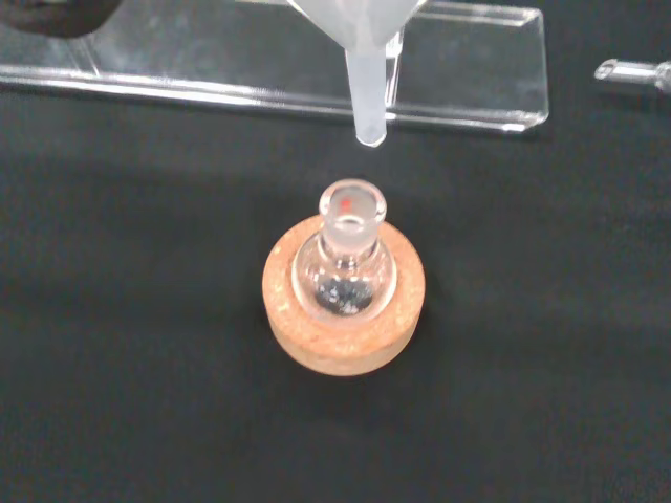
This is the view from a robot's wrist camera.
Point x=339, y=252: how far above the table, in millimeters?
61
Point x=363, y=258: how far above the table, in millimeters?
56
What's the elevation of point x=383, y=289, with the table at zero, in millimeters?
34
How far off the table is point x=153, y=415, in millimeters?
0
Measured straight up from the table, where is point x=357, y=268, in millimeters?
50
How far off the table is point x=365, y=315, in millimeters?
30
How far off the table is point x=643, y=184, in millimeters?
0
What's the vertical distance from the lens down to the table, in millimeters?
302
